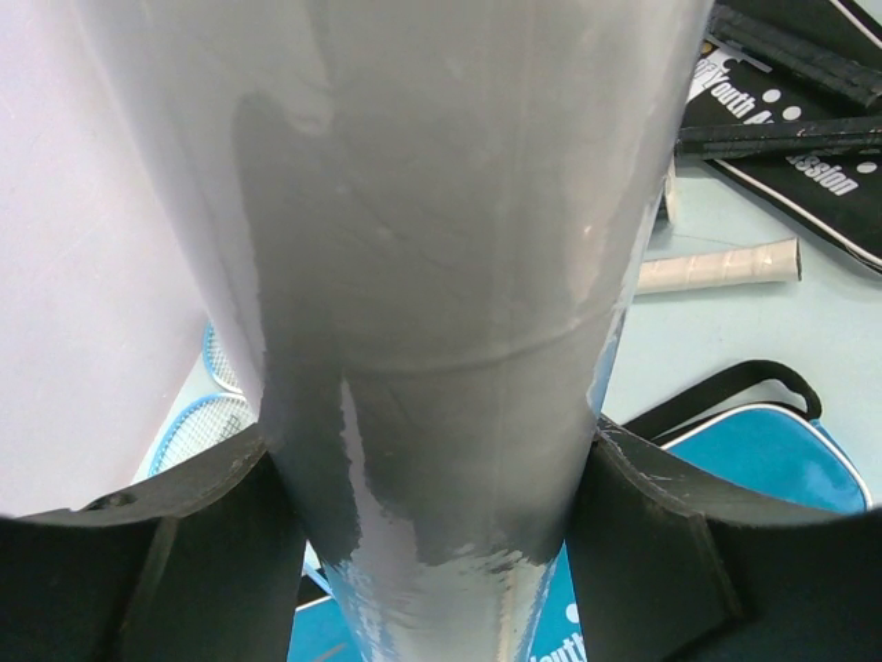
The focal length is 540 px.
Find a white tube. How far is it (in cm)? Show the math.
Location: (769, 262)
Edge pixels: (716, 253), (719, 286)
Size in pixels = √((719 − 716)² + (286 − 253)²) = 33 px
Real size ≈ 2.4 cm
Distance = focal length × real size / size in pixels = 540 × 2.4 / 33 = 39.3 cm
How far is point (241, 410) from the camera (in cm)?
61.6
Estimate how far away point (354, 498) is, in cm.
9.0
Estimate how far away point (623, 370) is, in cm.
42.4
